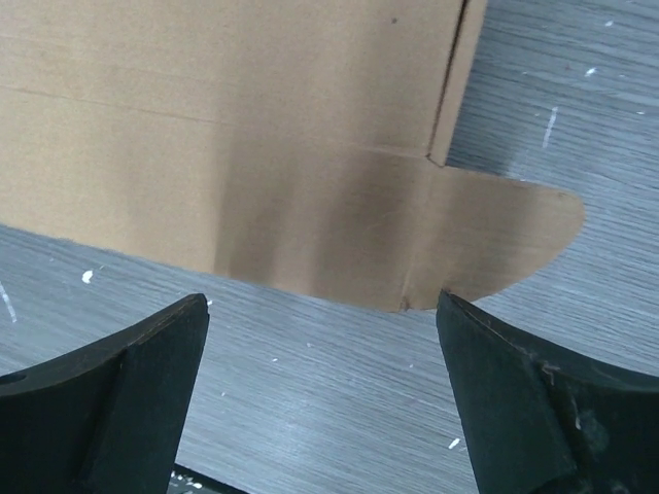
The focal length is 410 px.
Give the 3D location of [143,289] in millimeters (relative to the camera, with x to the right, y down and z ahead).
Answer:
(-106, 22, 236)

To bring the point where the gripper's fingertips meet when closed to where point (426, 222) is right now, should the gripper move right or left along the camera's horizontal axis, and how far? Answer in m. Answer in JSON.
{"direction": "right", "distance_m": 0.036}

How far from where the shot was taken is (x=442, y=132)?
12.2 cm

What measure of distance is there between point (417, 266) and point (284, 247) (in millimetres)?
47

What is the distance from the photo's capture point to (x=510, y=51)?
0.166 m

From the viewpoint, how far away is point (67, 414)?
71mm

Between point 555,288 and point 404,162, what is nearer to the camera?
point 404,162

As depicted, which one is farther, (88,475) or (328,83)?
(328,83)

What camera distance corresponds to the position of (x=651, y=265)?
7.05 inches

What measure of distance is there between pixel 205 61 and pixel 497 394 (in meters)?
0.129

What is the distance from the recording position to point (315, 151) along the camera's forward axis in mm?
131

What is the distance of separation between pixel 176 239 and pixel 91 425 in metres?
0.084

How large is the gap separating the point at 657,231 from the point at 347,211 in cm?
14.3

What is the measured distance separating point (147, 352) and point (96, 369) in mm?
21

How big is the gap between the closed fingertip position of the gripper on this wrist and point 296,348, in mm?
87

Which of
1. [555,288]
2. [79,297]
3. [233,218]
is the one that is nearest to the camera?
[233,218]

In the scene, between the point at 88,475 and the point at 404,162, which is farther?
the point at 404,162

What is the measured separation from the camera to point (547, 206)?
0.420ft

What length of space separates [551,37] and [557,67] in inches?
0.47

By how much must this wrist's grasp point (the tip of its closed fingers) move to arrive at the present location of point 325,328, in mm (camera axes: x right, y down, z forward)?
(3, 24, 71)

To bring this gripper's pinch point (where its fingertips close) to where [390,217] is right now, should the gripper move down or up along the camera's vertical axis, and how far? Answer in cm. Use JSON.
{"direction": "up", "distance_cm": 2.9}

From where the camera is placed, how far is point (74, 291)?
0.247 m

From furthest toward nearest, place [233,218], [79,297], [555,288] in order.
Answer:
[79,297] → [555,288] → [233,218]

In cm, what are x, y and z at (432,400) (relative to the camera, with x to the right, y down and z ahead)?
(6.0, 8.2, 22.0)

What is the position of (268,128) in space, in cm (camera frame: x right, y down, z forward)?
(-1.8, -4.0, 13.2)

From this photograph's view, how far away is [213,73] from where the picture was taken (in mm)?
130

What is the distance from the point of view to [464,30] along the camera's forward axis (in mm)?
112
